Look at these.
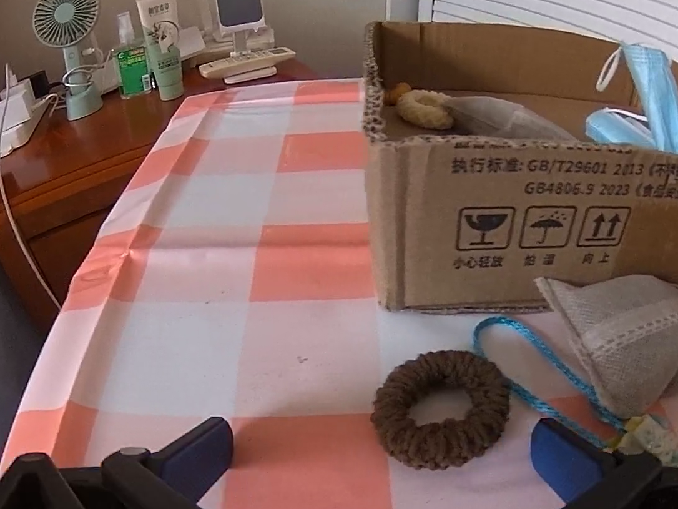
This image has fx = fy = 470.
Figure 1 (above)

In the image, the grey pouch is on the right.
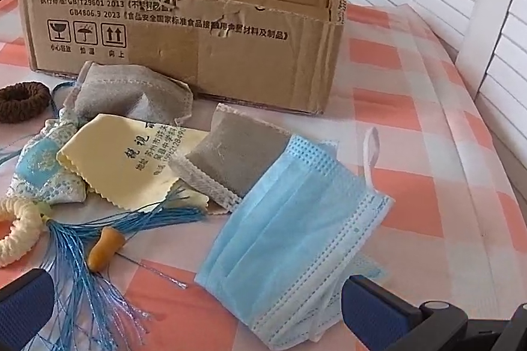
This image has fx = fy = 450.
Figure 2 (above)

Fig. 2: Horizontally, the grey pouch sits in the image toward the left.
